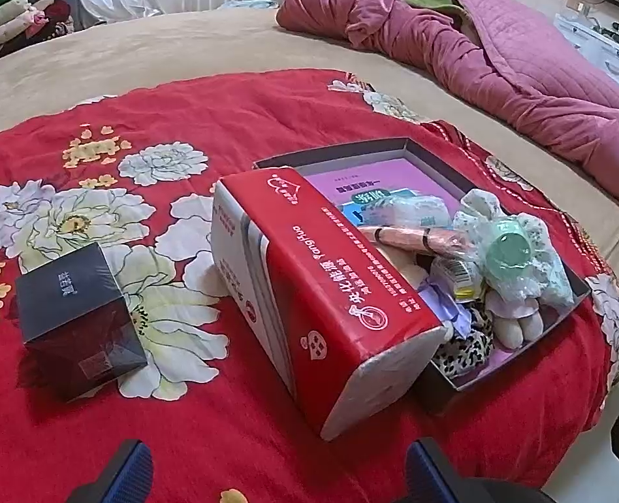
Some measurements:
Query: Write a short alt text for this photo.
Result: Several packages and an assortment of small items lie on a floral-patterned cover on a bed.
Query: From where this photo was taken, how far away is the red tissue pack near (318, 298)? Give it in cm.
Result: 21.3 cm
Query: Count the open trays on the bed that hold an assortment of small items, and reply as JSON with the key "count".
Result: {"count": 1}
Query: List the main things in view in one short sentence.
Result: In view are a dark cube-shaped box, a red and white tissue pack, an open dark tray of small items, a red floral cover and a pink quilt.
